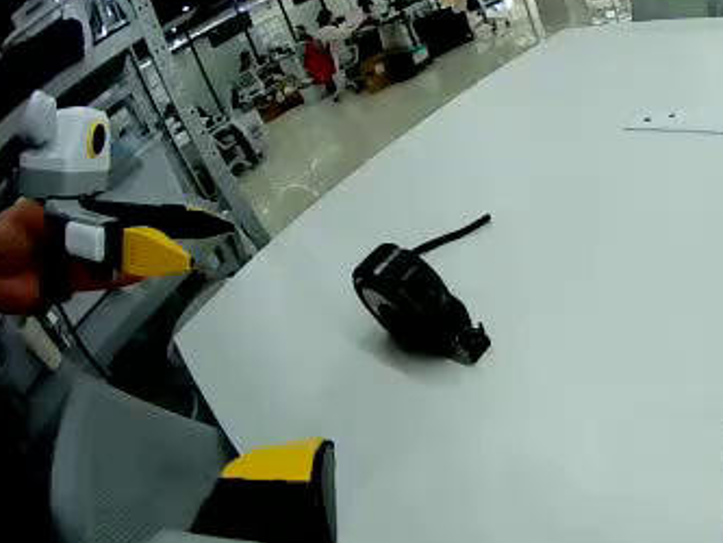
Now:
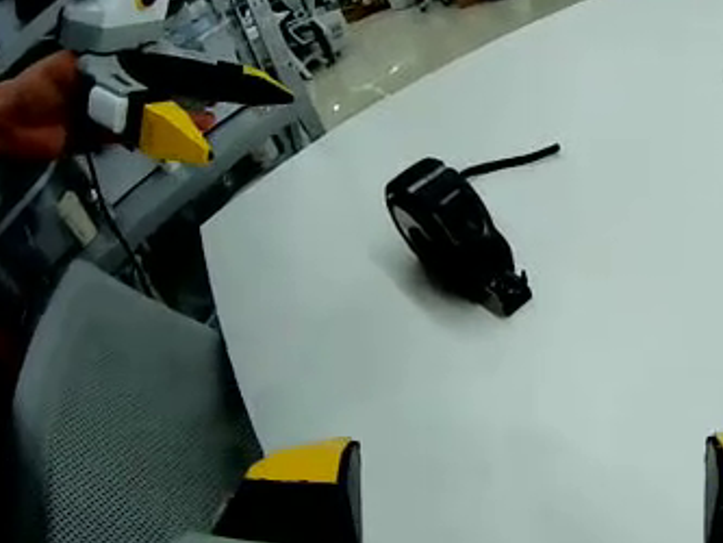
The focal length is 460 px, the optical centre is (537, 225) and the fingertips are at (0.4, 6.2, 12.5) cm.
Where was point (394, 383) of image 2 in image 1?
[389, 438]
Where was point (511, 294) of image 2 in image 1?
[474, 344]
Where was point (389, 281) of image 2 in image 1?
[366, 353]
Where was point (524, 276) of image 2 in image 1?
[481, 328]
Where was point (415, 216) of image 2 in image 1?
[384, 293]
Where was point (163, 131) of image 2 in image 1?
[146, 248]
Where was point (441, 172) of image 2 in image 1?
[398, 253]
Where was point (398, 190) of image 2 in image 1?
[365, 274]
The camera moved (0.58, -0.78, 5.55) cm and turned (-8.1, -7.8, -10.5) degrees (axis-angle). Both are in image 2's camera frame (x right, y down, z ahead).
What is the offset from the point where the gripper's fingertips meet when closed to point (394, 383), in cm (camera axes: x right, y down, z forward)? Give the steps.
Same point in image 1: (389, 438)
Lens distortion: too large to triangulate
Depth ≈ 27.4 cm
Right of the camera ≈ -9.3 cm
Down from the camera ≈ 10.1 cm
From the fingertips = (right, down, depth) − fingertips = (-9.3, 10.1, 27.4) − (0.4, 6.2, 12.5) = (-9.7, 3.9, 14.9) cm
Between the fingers? no
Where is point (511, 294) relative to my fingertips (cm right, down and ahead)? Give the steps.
Same point in image 1: (474, 344)
Lens distortion: too large to triangulate
Depth ≈ 29.7 cm
Right of the camera = (x − centre x) × depth / focal length = (511 − 537) × 29.7 / 460 = -1.7 cm
Down from the camera = (y − centre y) × depth / focal length = (294 − 225) × 29.7 / 460 = 4.5 cm
From the fingertips = (right, down, depth) − fingertips = (-1.7, 4.5, 29.7) − (0.4, 6.2, 12.5) = (-2.1, -1.7, 17.2) cm
Between the fingers? no
